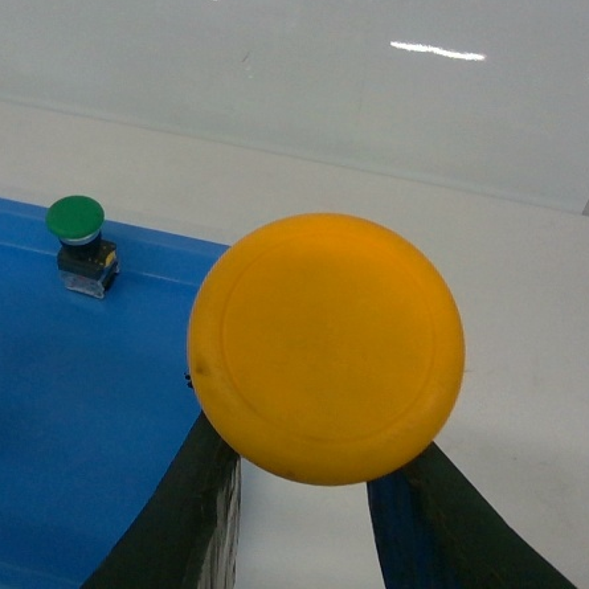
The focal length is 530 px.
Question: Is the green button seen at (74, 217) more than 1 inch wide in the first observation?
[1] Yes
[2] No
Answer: [1]

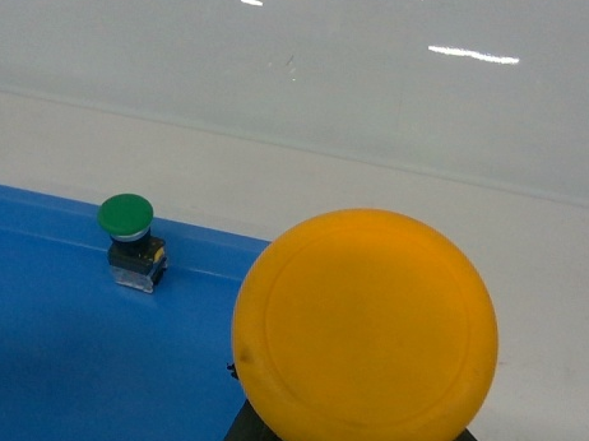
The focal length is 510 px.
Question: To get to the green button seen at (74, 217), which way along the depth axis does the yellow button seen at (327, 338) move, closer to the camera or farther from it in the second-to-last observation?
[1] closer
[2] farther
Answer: [2]

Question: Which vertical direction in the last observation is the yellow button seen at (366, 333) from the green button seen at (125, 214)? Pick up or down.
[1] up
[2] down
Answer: [2]

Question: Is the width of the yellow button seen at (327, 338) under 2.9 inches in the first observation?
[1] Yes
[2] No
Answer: [1]

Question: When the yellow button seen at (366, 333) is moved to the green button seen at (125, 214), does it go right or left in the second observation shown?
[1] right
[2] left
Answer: [2]

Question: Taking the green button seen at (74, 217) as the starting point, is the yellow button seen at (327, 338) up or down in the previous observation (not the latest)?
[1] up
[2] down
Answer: [2]

